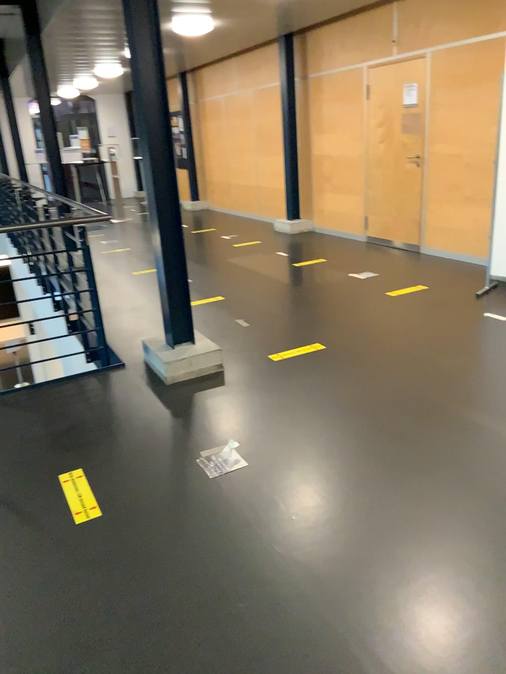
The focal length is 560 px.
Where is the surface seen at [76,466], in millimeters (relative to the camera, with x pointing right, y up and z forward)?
(-808, -629, 2576)

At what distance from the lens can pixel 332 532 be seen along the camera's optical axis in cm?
205

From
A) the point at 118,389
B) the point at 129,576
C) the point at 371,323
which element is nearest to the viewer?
the point at 129,576

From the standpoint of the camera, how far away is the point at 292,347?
12.4 feet

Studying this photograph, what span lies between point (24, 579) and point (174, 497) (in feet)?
2.05

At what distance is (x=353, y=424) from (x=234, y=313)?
202 centimetres

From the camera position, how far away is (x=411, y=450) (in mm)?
2521

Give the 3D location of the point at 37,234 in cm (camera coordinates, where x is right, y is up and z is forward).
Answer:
(-128, 57, 333)

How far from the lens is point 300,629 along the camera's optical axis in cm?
166

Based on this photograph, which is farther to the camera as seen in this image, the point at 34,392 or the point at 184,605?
the point at 34,392

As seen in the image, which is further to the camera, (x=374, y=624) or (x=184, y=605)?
(x=184, y=605)

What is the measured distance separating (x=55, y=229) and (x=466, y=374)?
2575 millimetres

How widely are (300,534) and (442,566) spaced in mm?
496

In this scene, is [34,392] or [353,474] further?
[34,392]

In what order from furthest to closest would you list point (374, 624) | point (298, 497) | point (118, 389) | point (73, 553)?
point (118, 389) → point (298, 497) → point (73, 553) → point (374, 624)

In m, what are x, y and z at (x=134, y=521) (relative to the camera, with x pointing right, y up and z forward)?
(-0.46, -0.75, 2.18)

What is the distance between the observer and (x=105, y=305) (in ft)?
16.3

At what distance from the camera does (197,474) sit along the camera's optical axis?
2473mm

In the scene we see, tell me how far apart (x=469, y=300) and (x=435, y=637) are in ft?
11.1

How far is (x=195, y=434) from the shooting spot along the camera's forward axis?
281cm

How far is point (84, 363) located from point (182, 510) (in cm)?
171

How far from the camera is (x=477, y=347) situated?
3.62m

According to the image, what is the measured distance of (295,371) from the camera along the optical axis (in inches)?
136
